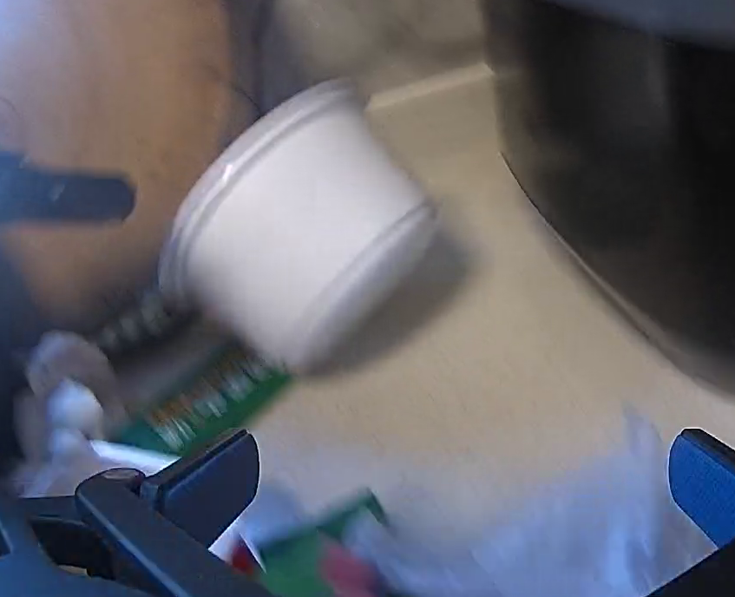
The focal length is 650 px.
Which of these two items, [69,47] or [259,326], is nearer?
[259,326]

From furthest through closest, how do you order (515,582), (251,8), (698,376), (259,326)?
(251,8) > (259,326) > (698,376) > (515,582)

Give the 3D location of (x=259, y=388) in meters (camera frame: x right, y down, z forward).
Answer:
(-0.053, 0.043, 0.312)

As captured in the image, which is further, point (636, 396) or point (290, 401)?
point (290, 401)

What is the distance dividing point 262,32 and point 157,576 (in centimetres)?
46.7

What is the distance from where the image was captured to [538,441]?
0.790ft

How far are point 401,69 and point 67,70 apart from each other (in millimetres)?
261

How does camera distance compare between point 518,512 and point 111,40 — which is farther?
point 111,40

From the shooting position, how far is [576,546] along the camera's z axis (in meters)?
0.201

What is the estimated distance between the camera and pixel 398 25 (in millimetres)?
481

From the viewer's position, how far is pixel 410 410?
0.274m

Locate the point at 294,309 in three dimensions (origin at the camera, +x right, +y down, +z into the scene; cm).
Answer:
(-3.2, 0.5, 28.5)

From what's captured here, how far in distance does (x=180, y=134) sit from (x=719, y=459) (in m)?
0.340

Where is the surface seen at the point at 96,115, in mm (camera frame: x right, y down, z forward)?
(-170, -110, 367)

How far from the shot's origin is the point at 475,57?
500 millimetres

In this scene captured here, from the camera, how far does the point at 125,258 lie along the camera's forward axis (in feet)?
1.303

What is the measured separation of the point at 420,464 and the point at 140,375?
0.189 m

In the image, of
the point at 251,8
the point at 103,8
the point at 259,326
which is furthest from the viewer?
the point at 251,8

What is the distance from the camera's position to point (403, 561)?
0.216 meters

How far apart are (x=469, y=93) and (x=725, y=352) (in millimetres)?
339

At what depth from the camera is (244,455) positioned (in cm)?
12.4

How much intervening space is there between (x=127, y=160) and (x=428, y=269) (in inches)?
7.66

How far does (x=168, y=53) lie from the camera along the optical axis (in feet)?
1.140
